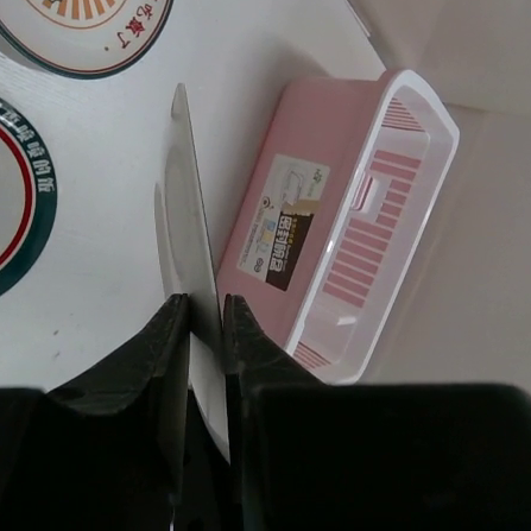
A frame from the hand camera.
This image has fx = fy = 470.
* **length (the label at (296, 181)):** 14.9 cm.
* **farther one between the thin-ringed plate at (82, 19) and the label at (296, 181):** The label.
